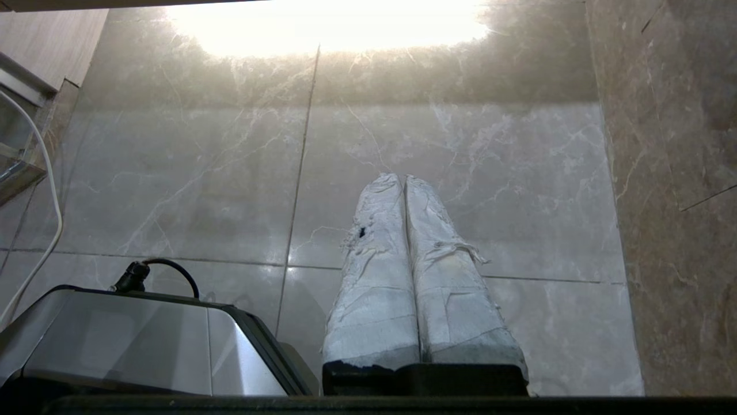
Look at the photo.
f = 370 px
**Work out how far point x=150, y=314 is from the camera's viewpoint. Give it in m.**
0.410 m

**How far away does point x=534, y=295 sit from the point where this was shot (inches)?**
23.4 in

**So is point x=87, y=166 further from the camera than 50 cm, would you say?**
yes

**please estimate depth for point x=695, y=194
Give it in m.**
0.449 m

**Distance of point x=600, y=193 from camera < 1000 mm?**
yes

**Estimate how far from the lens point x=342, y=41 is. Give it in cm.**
81.8 cm

